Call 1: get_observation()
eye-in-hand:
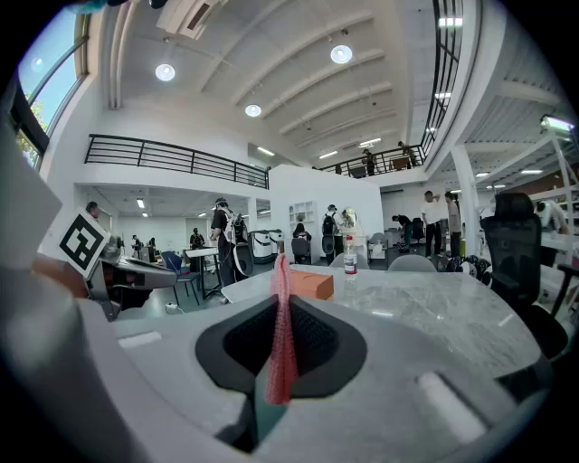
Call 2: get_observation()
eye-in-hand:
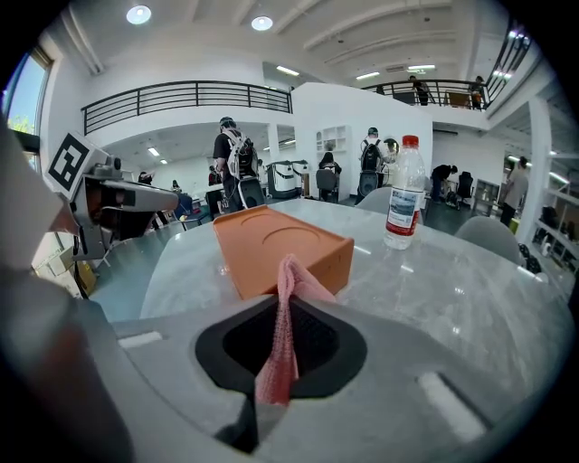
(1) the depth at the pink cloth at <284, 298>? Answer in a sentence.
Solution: I'd say 0.10m.
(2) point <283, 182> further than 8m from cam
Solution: no
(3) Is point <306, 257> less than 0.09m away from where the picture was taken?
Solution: no
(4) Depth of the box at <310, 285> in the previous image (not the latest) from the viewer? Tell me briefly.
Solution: Looks like 0.48m.
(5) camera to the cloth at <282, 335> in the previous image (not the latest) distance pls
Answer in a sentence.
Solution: Its depth is about 0.09m.
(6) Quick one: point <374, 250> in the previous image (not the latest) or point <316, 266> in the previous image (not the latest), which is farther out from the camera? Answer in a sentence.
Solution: That's point <374, 250> in the previous image (not the latest).
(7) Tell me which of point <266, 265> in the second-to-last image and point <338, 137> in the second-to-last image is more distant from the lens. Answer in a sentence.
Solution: Point <338, 137> in the second-to-last image, it's more distant.
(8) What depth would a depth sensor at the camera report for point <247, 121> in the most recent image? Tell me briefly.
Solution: About 3.18m from the camera.
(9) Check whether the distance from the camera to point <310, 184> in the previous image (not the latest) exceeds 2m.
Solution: yes
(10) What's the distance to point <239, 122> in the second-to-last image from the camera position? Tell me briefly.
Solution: 4.57m, roughly.
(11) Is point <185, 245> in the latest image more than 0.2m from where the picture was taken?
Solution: yes
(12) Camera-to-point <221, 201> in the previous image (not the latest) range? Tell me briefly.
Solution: Approximately 1.91m.
